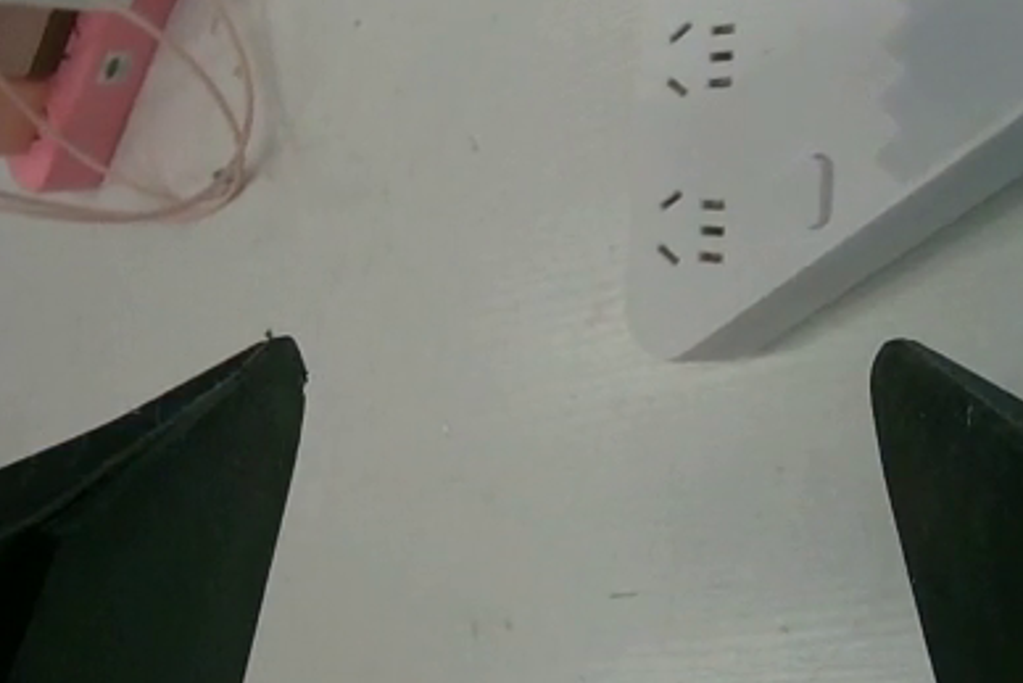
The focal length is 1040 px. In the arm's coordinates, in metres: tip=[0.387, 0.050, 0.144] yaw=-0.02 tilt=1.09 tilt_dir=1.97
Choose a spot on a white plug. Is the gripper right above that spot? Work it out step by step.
White plug: pixel (871, 51)
Going straight down, the gripper lands at: (918, 342)
Offset right in the image ≈ 0.008 m (as if seen from straight overhead; perspective puts the point's pixel left of the landing spot)
Offset up in the image ≈ 0.061 m
Image right, in the arm's axes = (cos(yaw), sin(yaw)) = (cos(-0.02), sin(-0.02)) = (1.000, -0.020)
Image up, in the arm's axes = (-sin(yaw), cos(yaw)) = (0.020, 1.000)
Move = offset right × image right + offset up × image up = 0.008 × (1.000, -0.020) + 0.061 × (0.020, 1.000) = (0.009, 0.061) m
Target = tip + move = (0.387, 0.050) + (0.009, 0.061) = (0.396, 0.111) m
Length of the move = √(0.009² + 0.061²) = 0.062 m
Lined up (within 0.02 m)? 0.062 ≥ 0.02, so no
